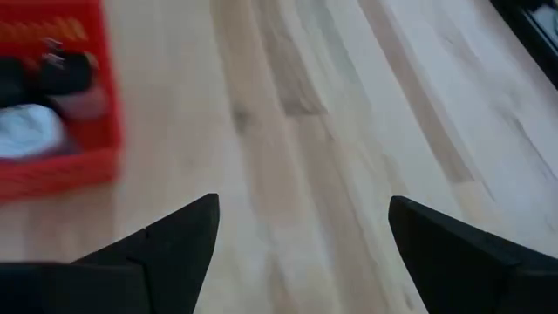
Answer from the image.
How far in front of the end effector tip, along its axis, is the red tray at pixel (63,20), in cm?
The red tray at pixel (63,20) is 10.1 centimeters ahead.
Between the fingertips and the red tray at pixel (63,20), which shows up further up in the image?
In the image, the red tray at pixel (63,20) appears further up.
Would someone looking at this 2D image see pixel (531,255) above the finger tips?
No.
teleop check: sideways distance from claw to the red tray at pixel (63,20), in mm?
Close to 148 millimeters left.
